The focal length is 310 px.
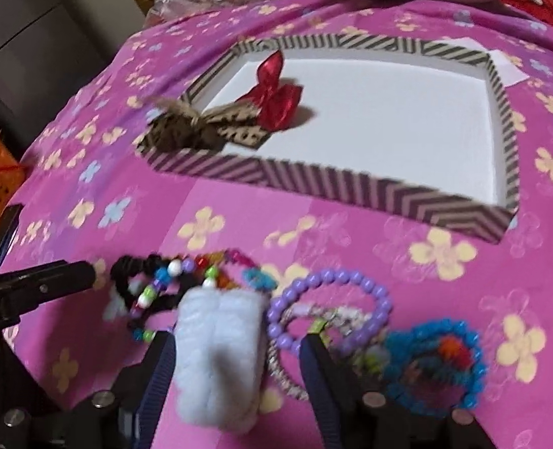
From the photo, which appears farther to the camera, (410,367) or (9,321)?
(410,367)

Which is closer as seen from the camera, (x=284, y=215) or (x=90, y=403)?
(x=90, y=403)

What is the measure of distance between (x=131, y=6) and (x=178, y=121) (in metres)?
1.509

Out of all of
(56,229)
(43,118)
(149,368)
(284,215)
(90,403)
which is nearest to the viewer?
(90,403)

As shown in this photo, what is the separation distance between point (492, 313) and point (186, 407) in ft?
0.612

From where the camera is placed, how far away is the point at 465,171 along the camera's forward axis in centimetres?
21.1

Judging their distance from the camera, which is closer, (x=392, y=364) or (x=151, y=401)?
(x=151, y=401)

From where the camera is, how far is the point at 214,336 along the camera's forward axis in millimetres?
153

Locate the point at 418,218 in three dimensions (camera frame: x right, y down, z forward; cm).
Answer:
(9.7, -0.6, 19.6)

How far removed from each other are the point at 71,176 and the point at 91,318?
0.868ft

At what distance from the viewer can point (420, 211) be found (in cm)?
18.8

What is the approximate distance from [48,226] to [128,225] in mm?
169

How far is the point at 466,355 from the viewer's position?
0.133 m

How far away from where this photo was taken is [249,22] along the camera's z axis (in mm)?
555

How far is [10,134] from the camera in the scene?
3.125ft

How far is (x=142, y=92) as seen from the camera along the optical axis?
44.0 cm

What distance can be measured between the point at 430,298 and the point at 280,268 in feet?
0.333

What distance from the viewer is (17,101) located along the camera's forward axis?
34.71 inches

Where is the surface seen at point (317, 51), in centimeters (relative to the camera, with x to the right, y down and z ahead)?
(5.8, -22.2, 35.3)

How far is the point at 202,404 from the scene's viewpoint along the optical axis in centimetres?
13.7

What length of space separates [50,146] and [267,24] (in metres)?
0.502

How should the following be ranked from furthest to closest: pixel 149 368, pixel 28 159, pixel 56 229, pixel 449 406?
pixel 28 159 → pixel 56 229 → pixel 449 406 → pixel 149 368

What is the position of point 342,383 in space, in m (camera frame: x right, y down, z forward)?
(0.021, 0.047, 0.083)
